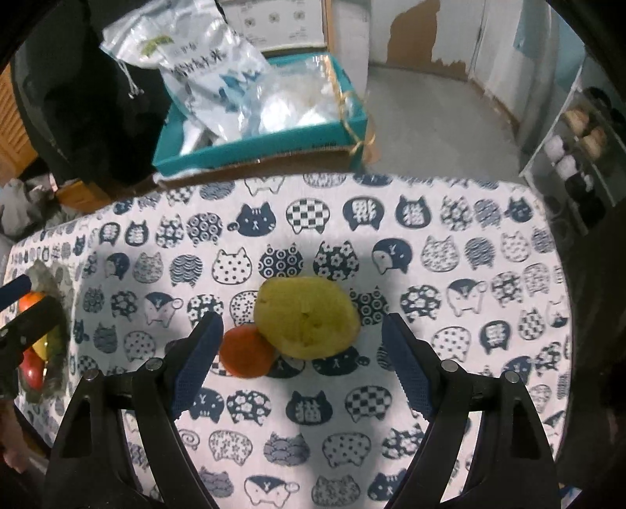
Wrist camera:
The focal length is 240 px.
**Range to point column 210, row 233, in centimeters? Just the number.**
23.4

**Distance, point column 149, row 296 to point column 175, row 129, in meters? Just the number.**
0.344

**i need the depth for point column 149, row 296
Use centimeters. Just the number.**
21.8

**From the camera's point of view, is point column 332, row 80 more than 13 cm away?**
Yep.

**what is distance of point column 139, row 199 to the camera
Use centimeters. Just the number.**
24.9

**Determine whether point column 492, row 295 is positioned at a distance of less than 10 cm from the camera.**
Nope.

